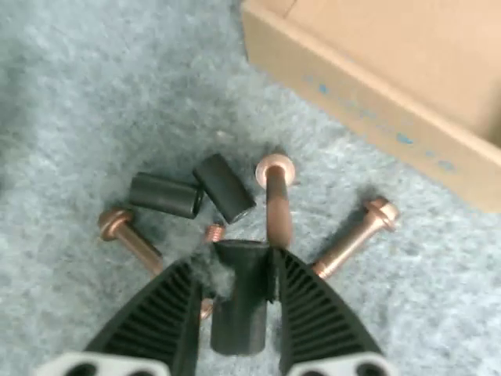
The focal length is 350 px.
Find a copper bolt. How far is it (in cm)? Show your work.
Pixel: (381, 215)
Edges: (328, 276), (390, 203)
Size in pixels = √((390 - 328)² + (276 - 203)²) = 96 px
Actual size ≈ 4.8 cm
Depth = focal length × actual size / size in pixels = 350 × 4.8 / 96 = 17.5 cm
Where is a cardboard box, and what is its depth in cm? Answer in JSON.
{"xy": [405, 72], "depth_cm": 19.4}
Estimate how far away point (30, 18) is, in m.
0.202
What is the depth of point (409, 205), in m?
0.186
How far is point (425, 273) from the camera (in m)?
0.182
